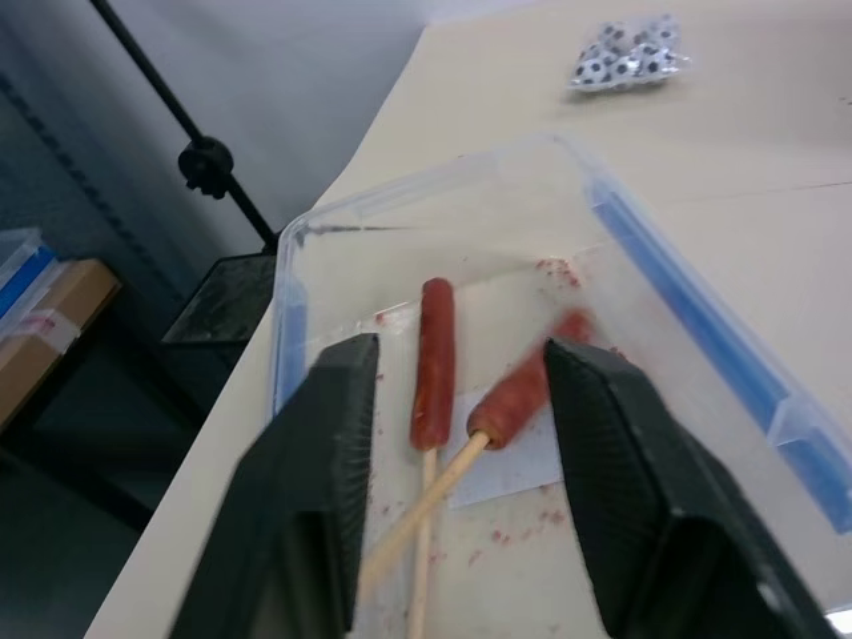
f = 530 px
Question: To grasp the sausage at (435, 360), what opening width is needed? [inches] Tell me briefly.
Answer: Around 0.6 inches, I'd say.

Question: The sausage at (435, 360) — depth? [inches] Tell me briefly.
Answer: About 9.5 inches.

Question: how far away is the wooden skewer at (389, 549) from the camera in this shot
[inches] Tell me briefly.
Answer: The depth is 7.1 inches.

